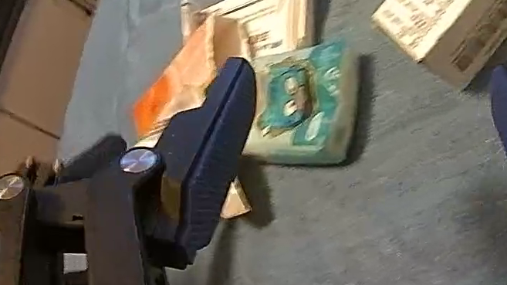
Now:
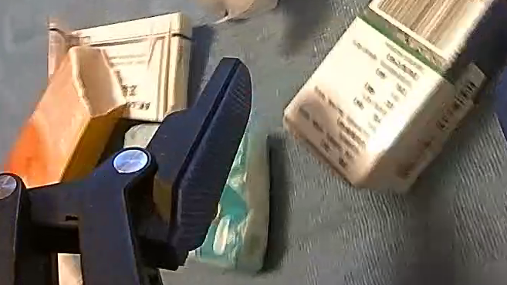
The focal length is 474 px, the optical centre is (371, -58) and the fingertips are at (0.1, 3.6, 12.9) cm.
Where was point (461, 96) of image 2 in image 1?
out of view
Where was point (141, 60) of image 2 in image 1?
[272, 10]
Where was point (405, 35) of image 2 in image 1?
out of view
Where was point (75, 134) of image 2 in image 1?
[202, 85]
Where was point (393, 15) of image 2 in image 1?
out of view
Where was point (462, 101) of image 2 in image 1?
out of view
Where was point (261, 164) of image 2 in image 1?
[353, 71]
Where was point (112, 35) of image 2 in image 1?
[242, 0]
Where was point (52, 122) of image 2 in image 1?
[182, 76]
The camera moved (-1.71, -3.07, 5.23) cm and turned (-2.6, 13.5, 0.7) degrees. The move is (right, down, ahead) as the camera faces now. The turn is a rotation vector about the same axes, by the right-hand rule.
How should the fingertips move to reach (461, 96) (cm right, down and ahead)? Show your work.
In image 1: out of view, so can't triangulate
Depth ≈ 13.7 cm
Right of the camera ≈ 2.8 cm
Down from the camera ≈ 4.7 cm
From the fingertips = (right, down, depth) − fingertips = (2.8, 4.7, 13.7) − (0.1, 3.6, 12.9) = (2.7, 1.1, 0.8) cm
Would the fingertips close on that exact spot? maybe
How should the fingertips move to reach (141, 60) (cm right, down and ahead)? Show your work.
In image 1: (272, 10)
Lens distortion: too large to triangulate
Depth ≈ 20.7 cm
Right of the camera ≈ -11.2 cm
Down from the camera ≈ 5.8 cm
From the fingertips = (right, down, depth) − fingertips = (-11.2, 5.8, 20.7) − (0.1, 3.6, 12.9) = (-11.3, 2.2, 7.8) cm
Would the fingertips close on that exact spot? no
